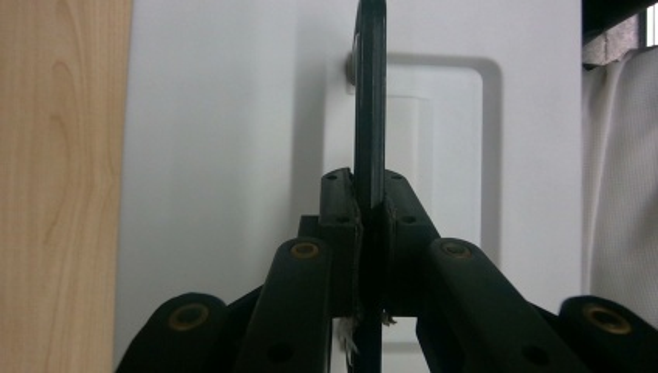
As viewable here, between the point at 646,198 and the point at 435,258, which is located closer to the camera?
the point at 435,258

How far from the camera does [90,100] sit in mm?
263

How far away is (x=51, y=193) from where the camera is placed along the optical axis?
0.844 ft

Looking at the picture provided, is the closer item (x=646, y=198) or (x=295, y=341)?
(x=295, y=341)

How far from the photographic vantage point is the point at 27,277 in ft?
0.830

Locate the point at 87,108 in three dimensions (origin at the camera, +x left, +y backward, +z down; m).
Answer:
(0.190, -0.263, -0.062)

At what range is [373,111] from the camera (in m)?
0.091

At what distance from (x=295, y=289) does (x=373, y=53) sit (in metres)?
0.065

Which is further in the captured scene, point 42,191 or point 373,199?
point 42,191

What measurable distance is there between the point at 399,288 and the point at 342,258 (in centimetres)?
1.6

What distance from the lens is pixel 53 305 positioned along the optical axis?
0.833 feet

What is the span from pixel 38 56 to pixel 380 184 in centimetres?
31.2

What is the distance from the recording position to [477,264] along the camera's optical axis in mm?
68

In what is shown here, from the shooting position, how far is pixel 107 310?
257 millimetres

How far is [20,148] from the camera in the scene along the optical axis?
0.257 metres

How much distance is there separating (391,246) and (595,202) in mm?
304

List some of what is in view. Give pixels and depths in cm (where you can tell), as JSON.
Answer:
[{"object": "handle", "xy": [370, 100], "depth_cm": 9.2}, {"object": "white lid", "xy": [233, 156]}]

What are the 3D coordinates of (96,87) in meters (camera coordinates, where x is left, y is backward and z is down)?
(0.183, -0.264, -0.078)
